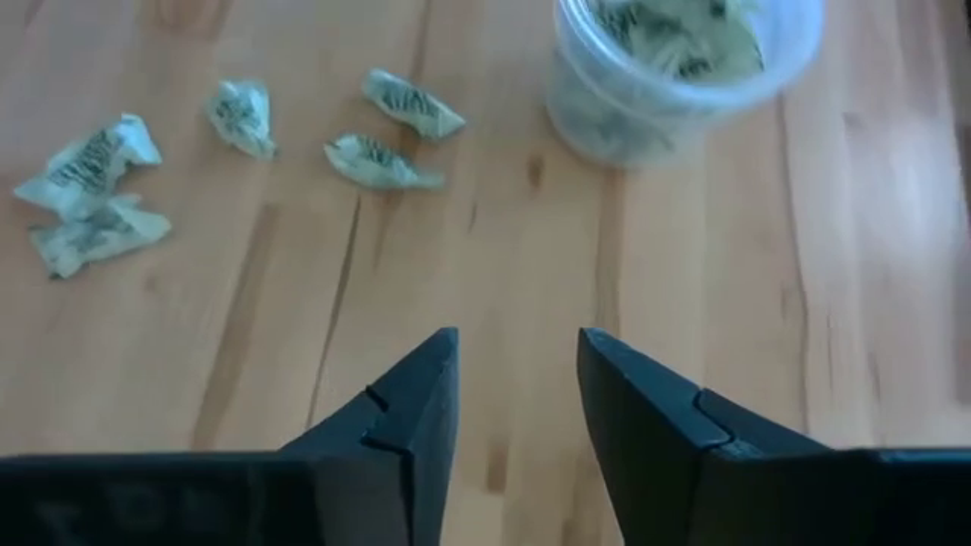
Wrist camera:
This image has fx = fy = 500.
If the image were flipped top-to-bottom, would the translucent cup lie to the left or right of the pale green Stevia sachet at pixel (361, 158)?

right

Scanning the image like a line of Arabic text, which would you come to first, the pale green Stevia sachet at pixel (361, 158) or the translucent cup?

the translucent cup

